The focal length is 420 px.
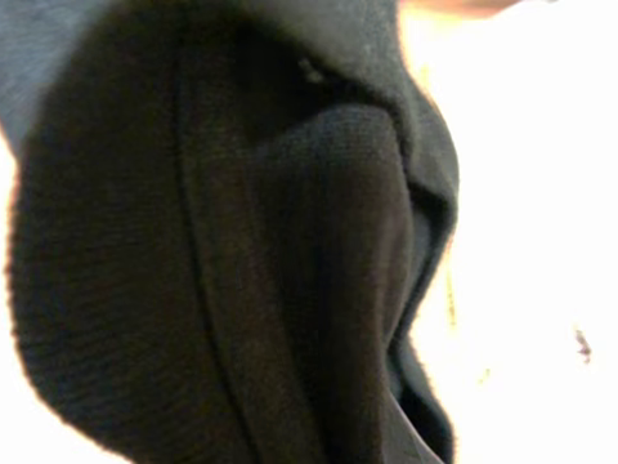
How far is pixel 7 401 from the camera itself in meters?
0.292

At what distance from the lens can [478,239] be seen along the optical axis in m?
0.317

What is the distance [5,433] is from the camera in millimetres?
291

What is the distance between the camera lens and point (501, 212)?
31.5cm

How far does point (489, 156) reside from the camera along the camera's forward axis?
318 millimetres
